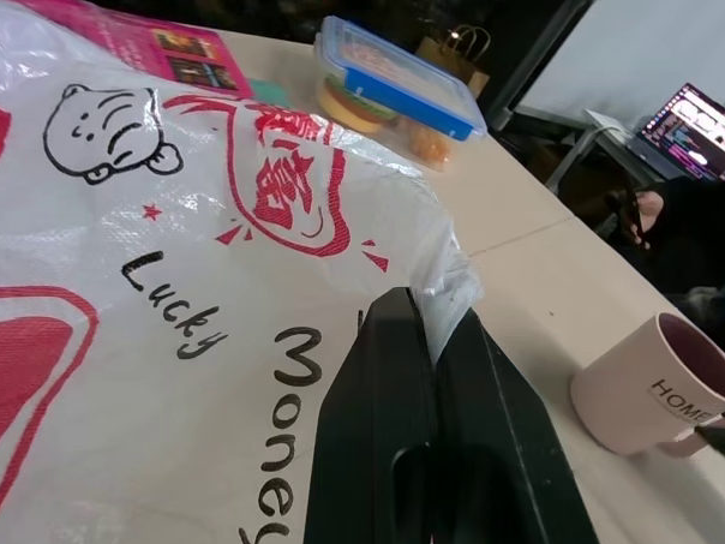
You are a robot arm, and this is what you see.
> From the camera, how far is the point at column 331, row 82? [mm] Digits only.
493
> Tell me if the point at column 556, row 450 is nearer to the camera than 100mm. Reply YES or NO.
YES
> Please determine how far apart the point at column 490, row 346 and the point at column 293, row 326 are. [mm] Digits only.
61
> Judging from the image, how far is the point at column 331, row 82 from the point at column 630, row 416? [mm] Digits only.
409
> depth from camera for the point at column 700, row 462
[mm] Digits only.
407
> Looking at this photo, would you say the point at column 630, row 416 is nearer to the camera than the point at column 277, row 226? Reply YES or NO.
NO
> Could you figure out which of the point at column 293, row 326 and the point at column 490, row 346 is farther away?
point at column 293, row 326
